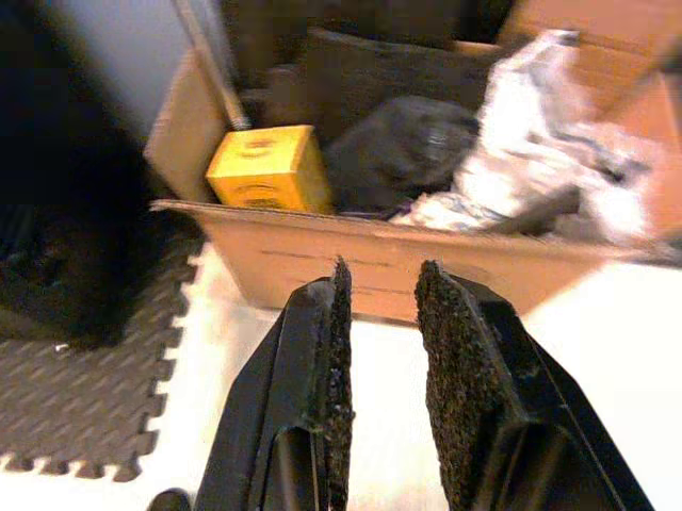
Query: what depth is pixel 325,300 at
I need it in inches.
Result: approx. 3.3 inches
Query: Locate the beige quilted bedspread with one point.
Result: not in the image
